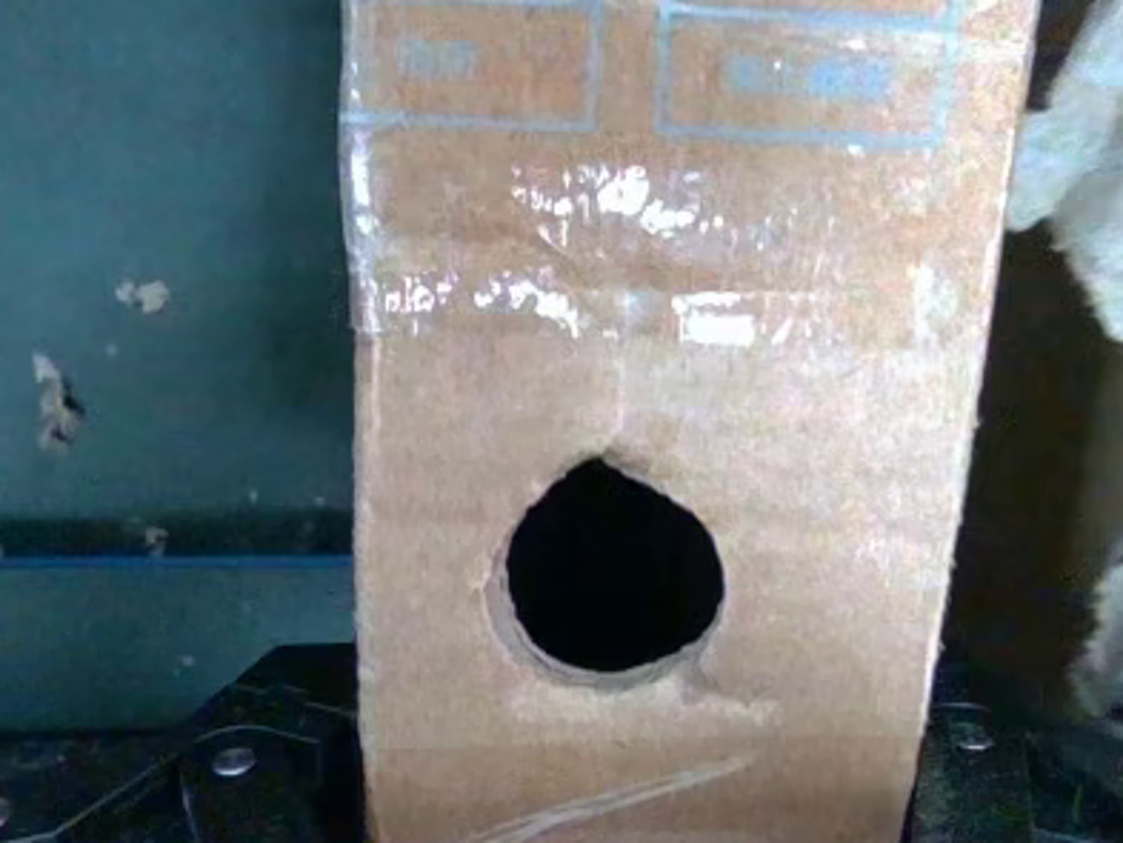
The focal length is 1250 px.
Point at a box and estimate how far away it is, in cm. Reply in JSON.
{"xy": [681, 87], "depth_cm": 9.0}
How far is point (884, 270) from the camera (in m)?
0.095
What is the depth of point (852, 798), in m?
0.111
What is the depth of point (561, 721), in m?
0.108
